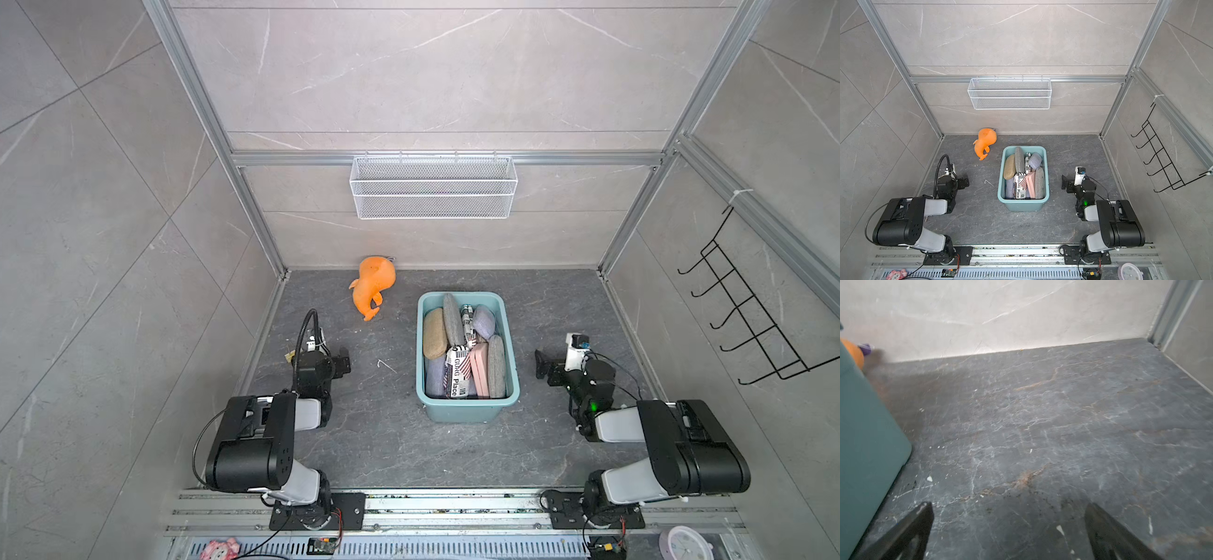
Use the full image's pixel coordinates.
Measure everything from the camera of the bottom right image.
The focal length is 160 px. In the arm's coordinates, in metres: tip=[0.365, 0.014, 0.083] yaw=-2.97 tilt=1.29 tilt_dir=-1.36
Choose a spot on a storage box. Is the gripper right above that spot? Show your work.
Storage box: pixel (844, 425)
Where the gripper would land: (1022, 540)
Offset right in the image ≈ -0.156 m
Offset up in the image ≈ 0.068 m
Image right, in the arm's axes = (cos(yaw), sin(yaw)) = (cos(-2.97), sin(-2.97)) = (-0.985, -0.171)
Image up, in the arm's axes = (-sin(yaw), cos(yaw)) = (0.171, -0.985)
Move = offset right × image right + offset up × image up = -0.156 × (-0.985, -0.171) + 0.068 × (0.171, -0.985) = (0.165, -0.040) m
Target = tip + move = (0.365, 0.014) + (0.165, -0.040) = (0.530, -0.026) m
Distance to move = √(0.165² + (-0.040)²) = 0.170 m
Lined up (within 0.02 m)? 0.170 ≥ 0.02, so no
